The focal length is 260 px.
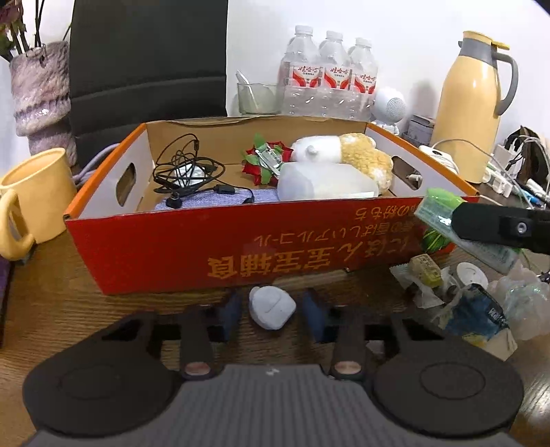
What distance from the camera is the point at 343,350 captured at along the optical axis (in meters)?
0.067

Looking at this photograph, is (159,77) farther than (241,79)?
No

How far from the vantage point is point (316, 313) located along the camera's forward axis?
0.335 ft

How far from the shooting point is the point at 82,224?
0.116 metres

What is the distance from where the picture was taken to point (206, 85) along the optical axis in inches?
12.34

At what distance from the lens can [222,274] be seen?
16.5 cm

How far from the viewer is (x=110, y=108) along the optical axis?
293 mm

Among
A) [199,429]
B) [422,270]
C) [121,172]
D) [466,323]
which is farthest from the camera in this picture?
[121,172]

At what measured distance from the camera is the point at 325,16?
362mm

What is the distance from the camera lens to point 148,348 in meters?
0.066

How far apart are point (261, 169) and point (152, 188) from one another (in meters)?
0.133

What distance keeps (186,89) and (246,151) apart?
0.138 meters

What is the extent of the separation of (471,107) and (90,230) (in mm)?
555

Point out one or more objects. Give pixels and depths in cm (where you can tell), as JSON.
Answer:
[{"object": "desk", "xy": [51, 275]}, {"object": "small grey case", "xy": [272, 308], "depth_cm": 15.2}, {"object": "worktop", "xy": [51, 309]}, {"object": "red box", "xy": [212, 248], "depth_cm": 14.7}]

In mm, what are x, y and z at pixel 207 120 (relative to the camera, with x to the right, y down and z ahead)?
(-88, -143, 305)

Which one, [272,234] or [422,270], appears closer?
[272,234]

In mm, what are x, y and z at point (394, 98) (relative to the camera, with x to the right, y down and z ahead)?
(243, -268, 430)

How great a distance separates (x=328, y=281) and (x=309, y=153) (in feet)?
0.566
